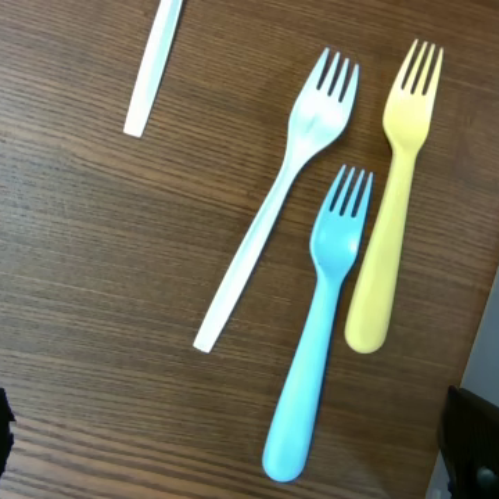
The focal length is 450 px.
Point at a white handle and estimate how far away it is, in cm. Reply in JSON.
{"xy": [248, 251], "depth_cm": 22.6}
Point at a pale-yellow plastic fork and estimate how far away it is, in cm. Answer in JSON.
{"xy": [412, 96], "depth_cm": 23.3}
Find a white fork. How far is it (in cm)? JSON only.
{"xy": [323, 106], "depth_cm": 21.9}
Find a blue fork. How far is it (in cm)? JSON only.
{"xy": [338, 228], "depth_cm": 22.8}
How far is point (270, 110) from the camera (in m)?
0.230
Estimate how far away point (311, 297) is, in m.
0.230
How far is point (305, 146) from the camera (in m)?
0.223
